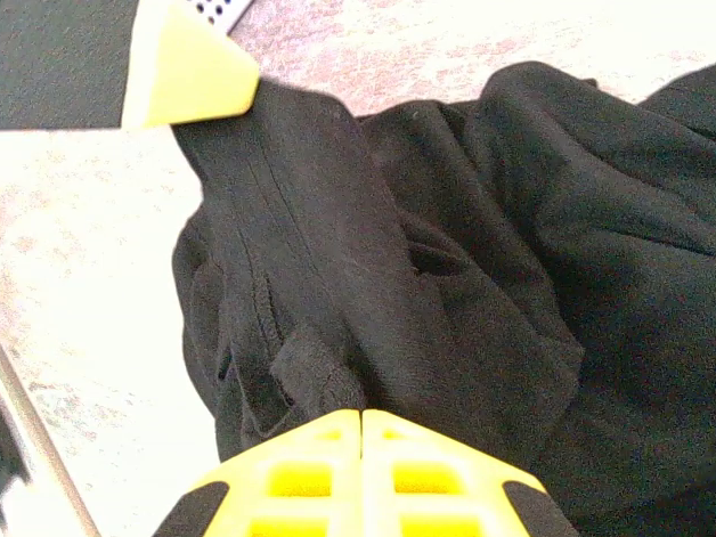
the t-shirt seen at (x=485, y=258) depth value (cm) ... 20.2
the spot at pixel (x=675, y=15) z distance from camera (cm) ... 25.0
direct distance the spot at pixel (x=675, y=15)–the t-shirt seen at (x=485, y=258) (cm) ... 19.4
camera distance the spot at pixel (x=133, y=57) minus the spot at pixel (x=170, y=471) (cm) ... -16.9
